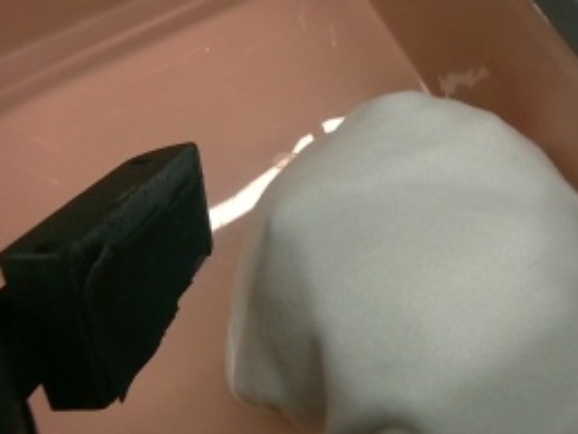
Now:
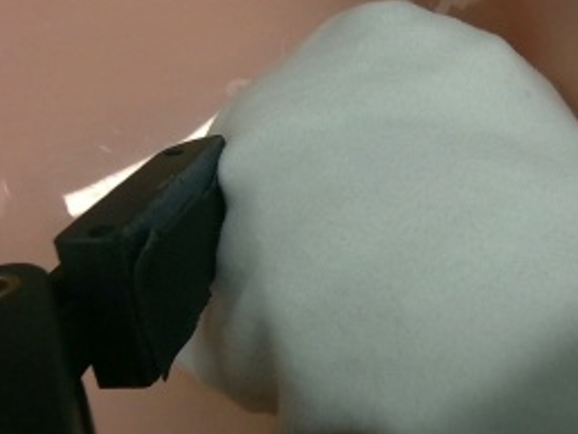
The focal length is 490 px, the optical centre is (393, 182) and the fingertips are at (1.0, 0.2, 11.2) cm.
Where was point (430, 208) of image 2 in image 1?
[445, 249]
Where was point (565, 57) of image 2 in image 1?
[554, 128]
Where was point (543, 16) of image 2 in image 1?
[534, 96]
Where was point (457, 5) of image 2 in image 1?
[464, 83]
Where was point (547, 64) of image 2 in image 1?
[540, 134]
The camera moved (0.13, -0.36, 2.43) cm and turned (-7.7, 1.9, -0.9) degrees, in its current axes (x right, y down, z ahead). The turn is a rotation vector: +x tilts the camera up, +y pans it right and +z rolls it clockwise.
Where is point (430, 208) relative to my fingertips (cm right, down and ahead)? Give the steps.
In image 1: (445, 249)
Lens distortion: small
With the camera's turn undone = (445, 249) rotated by (7.7, -1.9, 0.9) degrees = (428, 183)
Disparity in y = 183 − 208 = -25 px
Pixels from centre = 183 − 182 = 1 px
Depth = (focal length × move down − pixels from centre × move ahead) / disparity = (490 × (-0.36) − 1 × 2.43) / (-25) = (-176.4 − 2.43) / (-25) = -178.83 / (-25) = 7.2 cm
Right of the camera = (x − centre x) × depth / focal length = (430 − 393) × 7.2 / 490 = 0.5 cm
Down from the camera = (y − centre y) × depth / focal length = (208 − 182) × 7.2 / 490 = 0.4 cm
Offset = (right, down, depth) − fingertips = (0.5, 0.4, 7.2) − (1.0, 0.2, 11.2) = (-0.5, 0.2, -4.0) cm
Would the fingertips close on that exact spot? maybe
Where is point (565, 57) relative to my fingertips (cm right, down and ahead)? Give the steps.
In image 1: (554, 128)
Lens distortion: small
With the camera's turn undone = (554, 128) rotated by (7.7, -1.9, 0.9) degrees = (541, 63)
Disparity in x = 541 − 565 = -24 px
Pixels from centre = 541 − 393 = 148 px
Depth = (focal length × move right − pixels from centre × move ahead) / disparity = (490 × 0.13 − 148 × 2.43) / (-24) = (63.7 − 359.64) / (-24) = -295.94 / (-24) = 12.3 cm
Right of the camera = (x − centre x) × depth / focal length = (565 − 393) × 12.3 / 490 = 4.3 cm
Down from the camera = (y − centre y) × depth / focal length = (57 − 182) × 12.3 / 490 = -3.1 cm
Offset = (right, down, depth) − fingertips = (4.3, -3.1, 12.3) − (1.0, 0.2, 11.2) = (3.3, -3.3, 1.1) cm
Would the fingertips close on that exact spot? no
